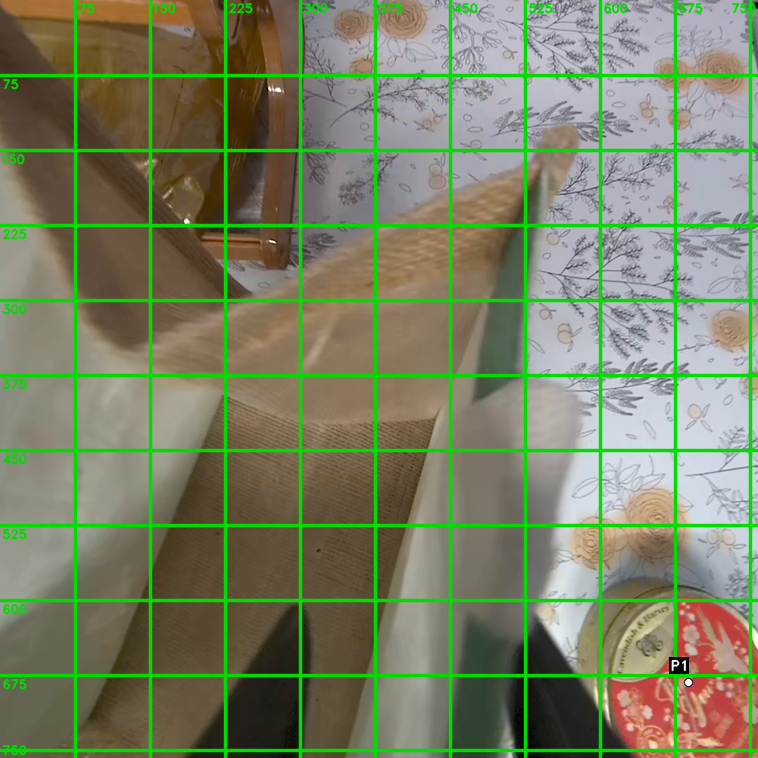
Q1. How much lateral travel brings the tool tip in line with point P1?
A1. Roughly 15.6 cm right for point P1.

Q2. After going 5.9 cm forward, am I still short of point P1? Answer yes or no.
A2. Yes

